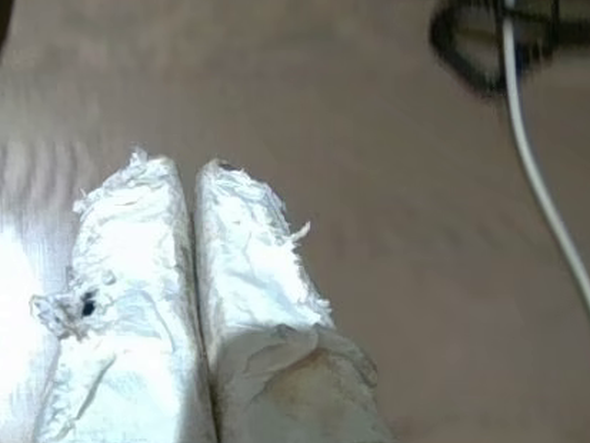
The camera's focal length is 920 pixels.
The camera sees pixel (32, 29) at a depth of 71.8 centimeters.
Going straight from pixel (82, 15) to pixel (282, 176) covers 20.6 centimeters.
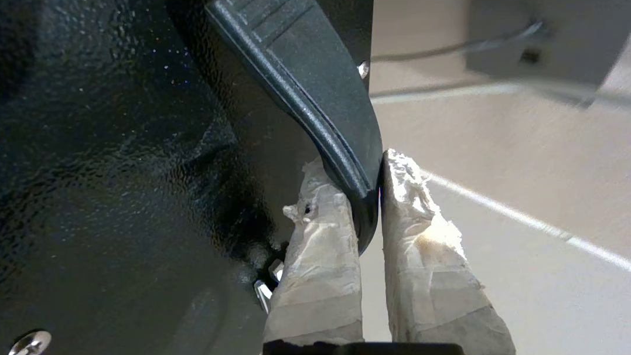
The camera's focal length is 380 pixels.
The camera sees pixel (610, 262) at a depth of 42.0 centimeters.
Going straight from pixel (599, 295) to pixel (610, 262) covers 4.3 centimeters.
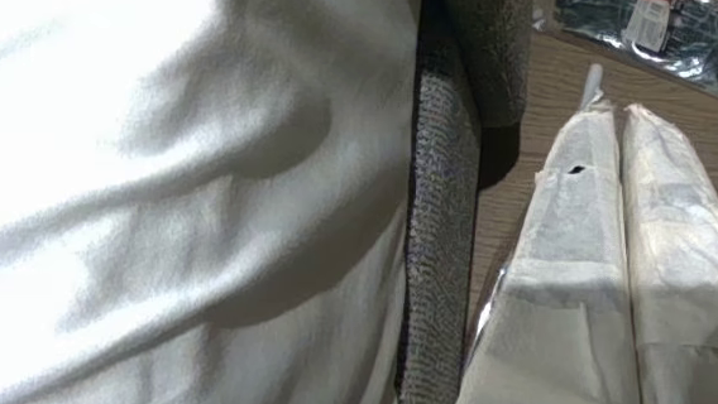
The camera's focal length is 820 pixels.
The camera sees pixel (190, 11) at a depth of 18.9 centimeters.
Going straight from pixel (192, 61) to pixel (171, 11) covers 1.1 centimeters.
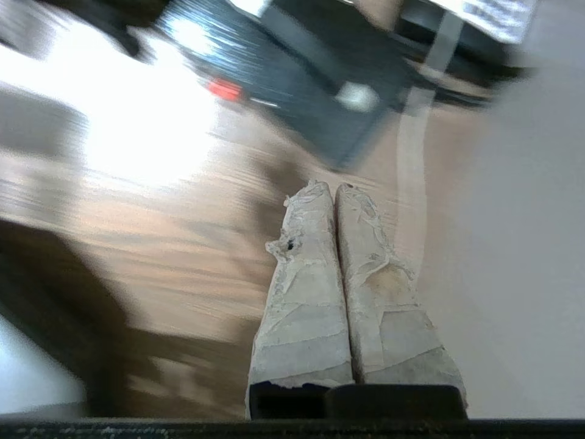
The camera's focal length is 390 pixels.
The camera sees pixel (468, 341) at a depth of 61.2 centimeters.
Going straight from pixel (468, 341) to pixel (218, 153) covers 49.2 centimeters.
